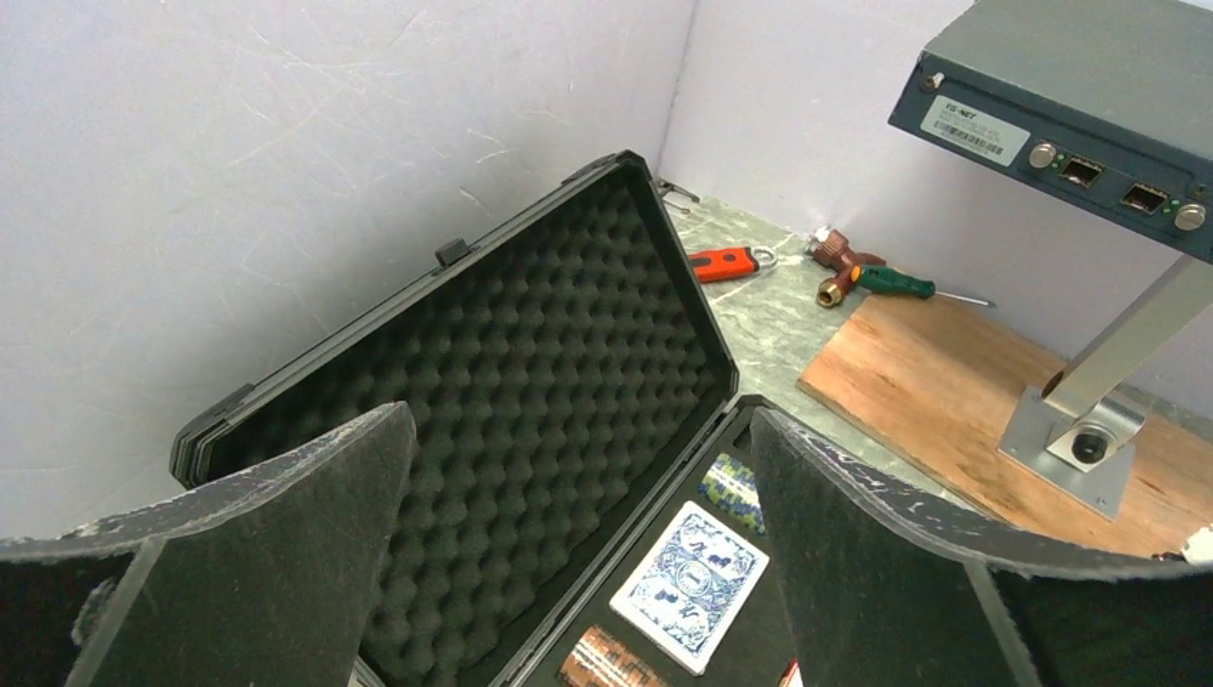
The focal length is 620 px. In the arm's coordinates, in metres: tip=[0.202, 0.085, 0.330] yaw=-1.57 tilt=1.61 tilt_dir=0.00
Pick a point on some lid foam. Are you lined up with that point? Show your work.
Lid foam: at (544, 329)
Spot straight below the gripper: below the image
Error right in the image ≈ -0.012 m
Error up in the image ≈ 0.191 m
Image right, in the arm's axes = (cos(yaw), sin(yaw)) = (cos(-1.57), sin(-1.57)) = (0.001, -1.000)
Image up, in the arm's axes = (-sin(yaw), cos(yaw)) = (1.000, 0.001)
Move = error right · image right + error up · image up = -0.012 · (0.001, -1.000) + 0.191 · (1.000, 0.001) = (0.191, 0.012) m
Target = tip + move = (0.202, 0.085) + (0.191, 0.012) = (0.393, 0.097) m
Length of the move = √(0.191² + 0.012²) = 0.191 m
Lined up (within 0.02 m)? 0.191 ≥ 0.02, so no
